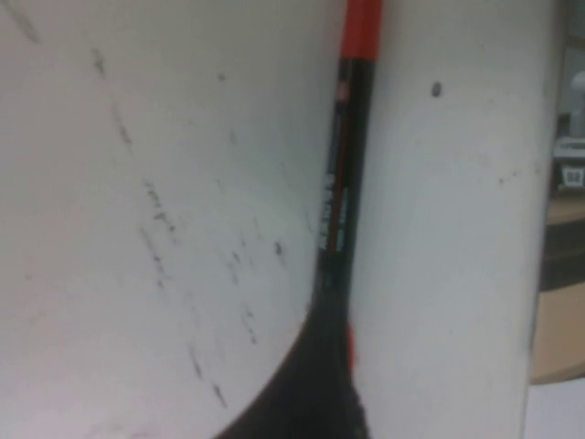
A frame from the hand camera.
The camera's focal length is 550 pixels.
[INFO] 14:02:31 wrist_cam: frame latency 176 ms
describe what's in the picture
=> A blurry close-up of a red and black pen on a white surface covered in dark scuff marks, with a dark shape at the bottom edge and some cardboard-coloured and grey items off to the right.
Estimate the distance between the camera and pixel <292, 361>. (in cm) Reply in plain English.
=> I'd say 8.2 cm.
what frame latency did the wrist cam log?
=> 176 ms
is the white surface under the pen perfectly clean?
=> no, it has dark marks all over it
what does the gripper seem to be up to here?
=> picking up or handling a pen
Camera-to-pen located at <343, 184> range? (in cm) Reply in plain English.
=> Approximately 14.4 cm.
